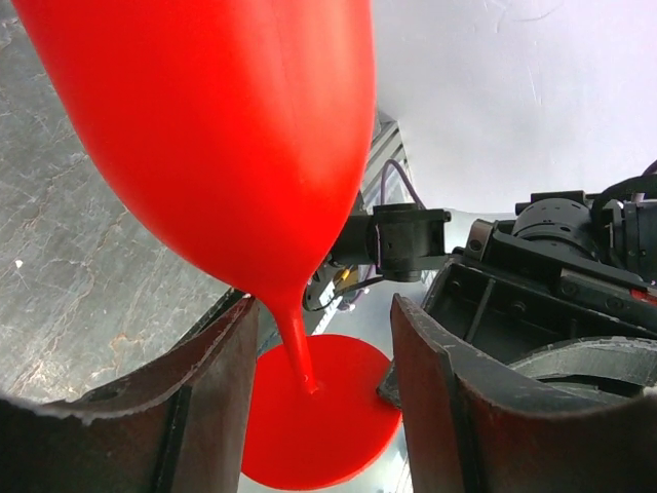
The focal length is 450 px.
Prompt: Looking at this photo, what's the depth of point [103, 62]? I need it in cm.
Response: Roughly 8.5 cm

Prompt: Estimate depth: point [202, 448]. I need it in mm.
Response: Roughly 80 mm

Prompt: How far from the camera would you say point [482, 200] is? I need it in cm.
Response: Roughly 79.7 cm

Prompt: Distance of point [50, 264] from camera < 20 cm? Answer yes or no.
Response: No

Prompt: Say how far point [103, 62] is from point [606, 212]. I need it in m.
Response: Roughly 0.294 m

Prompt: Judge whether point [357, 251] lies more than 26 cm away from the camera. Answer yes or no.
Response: Yes

